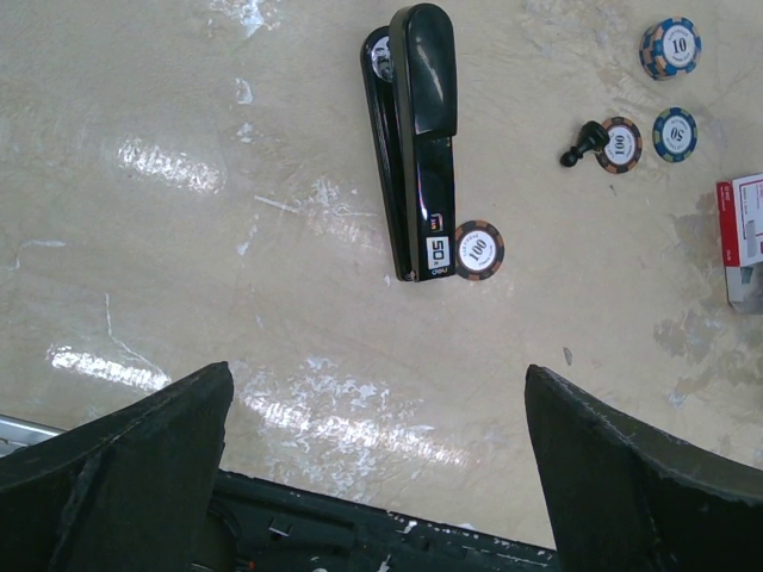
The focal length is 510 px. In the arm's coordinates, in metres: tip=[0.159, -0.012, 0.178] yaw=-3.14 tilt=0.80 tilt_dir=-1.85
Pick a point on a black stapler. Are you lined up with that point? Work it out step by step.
Black stapler: pixel (407, 56)
Where the gripper would land if it went straight down: (309, 308)
Gap right in the image ≈ 0.038 m
Gap up in the image ≈ 0.130 m
Image right, in the arm's axes = (cos(yaw), sin(yaw)) = (cos(-3.14), sin(-3.14)) = (-1.000, -0.002)
Image up, in the arm's axes = (-sin(yaw), cos(yaw)) = (0.002, -1.000)
Move = gap right × image right + gap up × image up = 0.038 × (-1.000, -0.002) + 0.130 × (0.002, -1.000) = (-0.038, -0.130) m
Target = tip + move = (0.159, -0.012) + (-0.038, -0.130) = (0.121, -0.142) m
Distance to move = √((-0.038)² + (-0.130)²) = 0.135 m
Lined up (within 0.02 m)? 0.135 ≥ 0.02, so no
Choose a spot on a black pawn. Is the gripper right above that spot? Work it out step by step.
Black pawn: pixel (593, 140)
Where the gripper would land if it went straight down: (309, 308)
Gap right in the image ≈ 0.186 m
Gap up in the image ≈ 0.112 m
Image right, in the arm's axes = (cos(yaw), sin(yaw)) = (cos(-3.14), sin(-3.14)) = (-1.000, -0.002)
Image up, in the arm's axes = (-sin(yaw), cos(yaw)) = (0.002, -1.000)
Move = gap right × image right + gap up × image up = 0.186 × (-1.000, -0.002) + 0.112 × (0.002, -1.000) = (-0.186, -0.112) m
Target = tip + move = (0.159, -0.012) + (-0.186, -0.112) = (-0.027, -0.124) m
Distance to move = √((-0.186)² + (-0.112)²) = 0.217 m
Lined up (within 0.02 m)? 0.217 ≥ 0.02, so no
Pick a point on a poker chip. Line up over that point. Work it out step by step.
Poker chip: pixel (477, 235)
Where the gripper would land if it went straight down: (309, 308)
Gap right in the image ≈ 0.109 m
Gap up in the image ≈ 0.047 m
Image right, in the arm's axes = (cos(yaw), sin(yaw)) = (cos(-3.14), sin(-3.14)) = (-1.000, -0.002)
Image up, in the arm's axes = (-sin(yaw), cos(yaw)) = (0.002, -1.000)
Move = gap right × image right + gap up × image up = 0.109 × (-1.000, -0.002) + 0.047 × (0.002, -1.000) = (-0.109, -0.047) m
Target = tip + move = (0.159, -0.012) + (-0.109, -0.047) = (0.050, -0.059) m
Distance to move = √((-0.109)² + (-0.047)²) = 0.119 m
Lined up before the move (within 0.02 m)? 0.119 ≥ 0.02, so no
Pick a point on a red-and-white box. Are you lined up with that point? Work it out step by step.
Red-and-white box: pixel (744, 193)
Where the gripper would land if it went straight down: (309, 308)
Gap right in the image ≈ 0.325 m
Gap up in the image ≈ 0.082 m
Image right, in the arm's axes = (cos(yaw), sin(yaw)) = (cos(-3.14), sin(-3.14)) = (-1.000, -0.002)
Image up, in the arm's axes = (-sin(yaw), cos(yaw)) = (0.002, -1.000)
Move = gap right × image right + gap up × image up = 0.325 × (-1.000, -0.002) + 0.082 × (0.002, -1.000) = (-0.325, -0.083) m
Target = tip + move = (0.159, -0.012) + (-0.325, -0.083) = (-0.166, -0.095) m
Distance to move = √((-0.325)² + (-0.083)²) = 0.335 m
Lined up (within 0.02 m)? 0.335 ≥ 0.02, so no
